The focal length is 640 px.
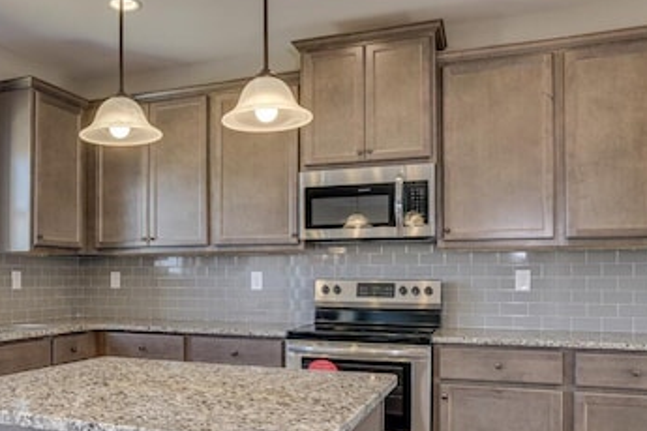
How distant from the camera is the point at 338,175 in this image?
3845mm

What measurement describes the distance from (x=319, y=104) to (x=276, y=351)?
57.6 inches

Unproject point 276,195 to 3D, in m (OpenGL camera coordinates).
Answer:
(-0.30, 0.12, -4.05)

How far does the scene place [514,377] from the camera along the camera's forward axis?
133 inches

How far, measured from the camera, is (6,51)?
4064mm

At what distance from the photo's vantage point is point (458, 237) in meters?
3.71

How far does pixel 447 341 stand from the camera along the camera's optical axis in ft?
11.3

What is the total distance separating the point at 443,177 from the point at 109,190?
223 cm

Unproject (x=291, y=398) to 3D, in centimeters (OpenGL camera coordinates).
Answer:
(-8, -47, -163)

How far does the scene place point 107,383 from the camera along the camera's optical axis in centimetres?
174

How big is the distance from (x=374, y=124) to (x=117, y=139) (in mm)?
1819

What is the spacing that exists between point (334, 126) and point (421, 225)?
2.49 feet

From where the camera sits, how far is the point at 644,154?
3563 mm

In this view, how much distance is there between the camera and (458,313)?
4008mm

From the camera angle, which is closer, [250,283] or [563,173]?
[563,173]

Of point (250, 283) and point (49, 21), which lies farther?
point (250, 283)

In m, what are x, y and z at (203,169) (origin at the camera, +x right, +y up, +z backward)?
(-0.79, 0.30, -4.21)

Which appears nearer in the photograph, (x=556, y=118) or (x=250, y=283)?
(x=556, y=118)

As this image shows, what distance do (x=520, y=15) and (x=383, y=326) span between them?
193 cm

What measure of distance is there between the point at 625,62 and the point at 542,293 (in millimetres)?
1270

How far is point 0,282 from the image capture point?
3877 millimetres
